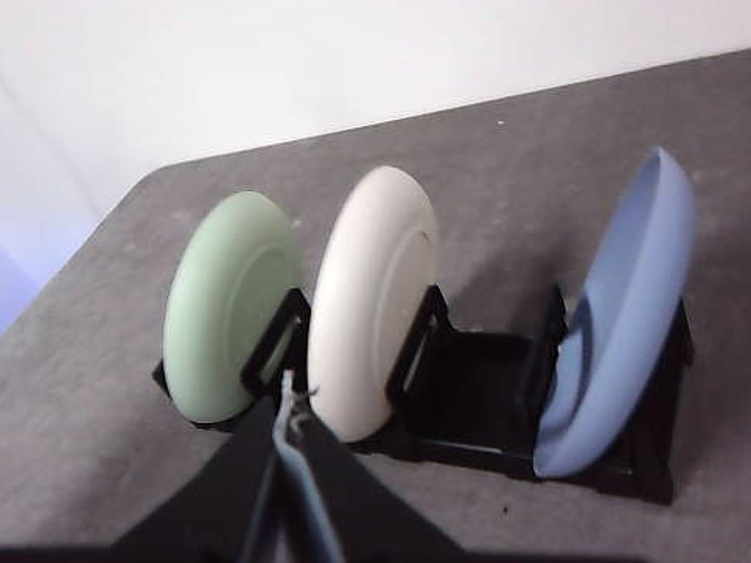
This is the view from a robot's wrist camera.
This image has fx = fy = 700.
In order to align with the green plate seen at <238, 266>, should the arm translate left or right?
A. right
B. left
B
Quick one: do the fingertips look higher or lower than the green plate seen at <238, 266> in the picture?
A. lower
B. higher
A
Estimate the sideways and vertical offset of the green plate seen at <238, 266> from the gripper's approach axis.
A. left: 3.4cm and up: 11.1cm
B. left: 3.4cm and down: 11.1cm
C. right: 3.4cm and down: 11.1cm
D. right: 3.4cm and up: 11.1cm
B
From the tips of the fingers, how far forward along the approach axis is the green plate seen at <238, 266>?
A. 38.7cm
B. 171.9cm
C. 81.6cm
A
